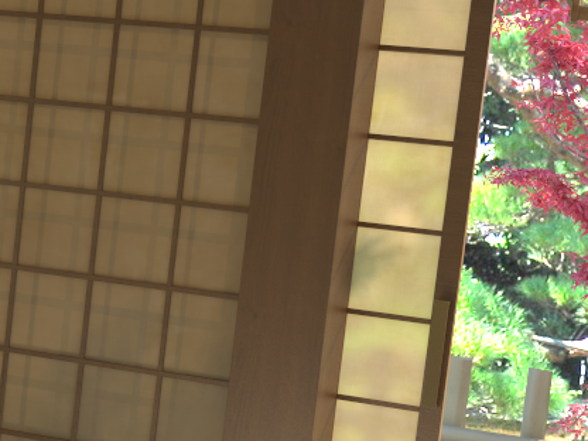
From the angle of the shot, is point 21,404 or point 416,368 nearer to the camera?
point 416,368

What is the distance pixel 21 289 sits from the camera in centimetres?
381

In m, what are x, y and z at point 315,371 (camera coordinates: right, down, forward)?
(0.06, 0.41, 3.40)

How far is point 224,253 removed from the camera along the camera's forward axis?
3602 millimetres

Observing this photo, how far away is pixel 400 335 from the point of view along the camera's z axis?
11.6 feet

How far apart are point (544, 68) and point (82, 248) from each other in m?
3.88

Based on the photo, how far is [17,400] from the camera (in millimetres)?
3795

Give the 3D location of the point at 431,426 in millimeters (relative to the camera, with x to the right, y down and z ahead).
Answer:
(387, 578, 3480)

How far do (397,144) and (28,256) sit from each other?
3.81 ft

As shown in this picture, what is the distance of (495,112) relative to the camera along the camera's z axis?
9.46 metres

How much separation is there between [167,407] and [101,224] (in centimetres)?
58

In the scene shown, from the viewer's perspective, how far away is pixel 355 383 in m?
3.57

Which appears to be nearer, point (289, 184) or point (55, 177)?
point (289, 184)

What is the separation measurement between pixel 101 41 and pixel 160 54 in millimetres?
195

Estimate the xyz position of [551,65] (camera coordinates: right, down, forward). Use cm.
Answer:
(140, -83, 684)

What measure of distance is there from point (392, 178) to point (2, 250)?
3.97ft

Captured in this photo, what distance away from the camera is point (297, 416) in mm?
3409

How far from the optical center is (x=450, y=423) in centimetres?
607

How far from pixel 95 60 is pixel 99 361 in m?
0.88

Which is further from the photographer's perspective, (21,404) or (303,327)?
(21,404)

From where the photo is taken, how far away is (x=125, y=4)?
3739mm
